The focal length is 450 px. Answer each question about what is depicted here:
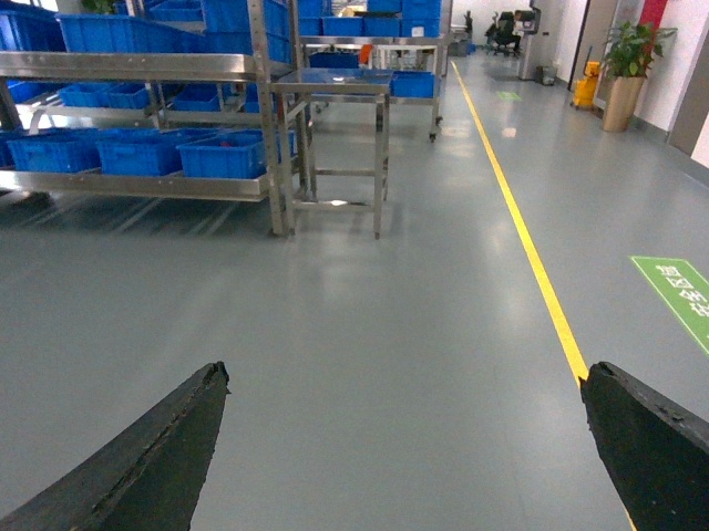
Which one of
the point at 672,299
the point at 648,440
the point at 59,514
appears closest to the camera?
the point at 59,514

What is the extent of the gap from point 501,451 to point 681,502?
129.3 centimetres

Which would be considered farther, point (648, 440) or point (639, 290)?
point (639, 290)

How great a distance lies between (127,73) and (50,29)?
48.7 cm

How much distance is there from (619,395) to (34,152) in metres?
2.72

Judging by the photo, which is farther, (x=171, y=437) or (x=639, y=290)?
(x=639, y=290)

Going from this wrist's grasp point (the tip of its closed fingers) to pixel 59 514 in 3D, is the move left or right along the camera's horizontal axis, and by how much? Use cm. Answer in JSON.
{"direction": "left", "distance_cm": 4.9}

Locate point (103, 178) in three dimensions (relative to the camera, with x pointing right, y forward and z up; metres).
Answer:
(-1.270, 2.178, 0.479)

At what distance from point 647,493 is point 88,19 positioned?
2436 mm

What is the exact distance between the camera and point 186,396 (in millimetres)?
84

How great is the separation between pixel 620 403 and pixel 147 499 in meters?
0.09

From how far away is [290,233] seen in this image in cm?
242.3

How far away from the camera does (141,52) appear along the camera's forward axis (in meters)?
1.94

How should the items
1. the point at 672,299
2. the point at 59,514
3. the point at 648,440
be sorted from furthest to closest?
the point at 672,299 > the point at 648,440 > the point at 59,514

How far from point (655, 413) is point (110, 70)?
7.659 ft

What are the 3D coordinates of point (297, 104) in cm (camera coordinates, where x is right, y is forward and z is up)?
(-33.7, 232.5, 89.9)

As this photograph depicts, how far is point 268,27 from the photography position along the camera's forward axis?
7.022 feet

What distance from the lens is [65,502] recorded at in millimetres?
61

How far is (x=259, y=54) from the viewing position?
1910mm

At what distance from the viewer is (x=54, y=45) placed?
6.678 ft

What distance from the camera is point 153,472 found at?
7.0 cm

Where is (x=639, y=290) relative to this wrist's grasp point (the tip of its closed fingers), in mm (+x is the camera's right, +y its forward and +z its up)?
(1229, 1868, -43)

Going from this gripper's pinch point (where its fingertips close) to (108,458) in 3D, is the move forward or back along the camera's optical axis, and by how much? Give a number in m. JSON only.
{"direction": "back", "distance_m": 0.032}

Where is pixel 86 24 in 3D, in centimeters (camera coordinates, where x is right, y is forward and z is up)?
(-117.3, 189.0, 107.4)

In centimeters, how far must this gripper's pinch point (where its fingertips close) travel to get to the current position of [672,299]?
225.4

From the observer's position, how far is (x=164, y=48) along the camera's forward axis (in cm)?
210.3

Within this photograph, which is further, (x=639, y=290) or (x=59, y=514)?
(x=639, y=290)
